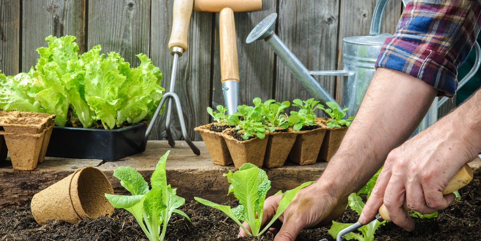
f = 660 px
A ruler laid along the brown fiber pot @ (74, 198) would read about thirteen centimetres.
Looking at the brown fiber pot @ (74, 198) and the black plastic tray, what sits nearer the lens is the brown fiber pot.
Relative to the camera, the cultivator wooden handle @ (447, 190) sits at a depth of eighty-four centimetres.
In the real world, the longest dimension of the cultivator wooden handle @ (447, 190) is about thirteen centimetres.
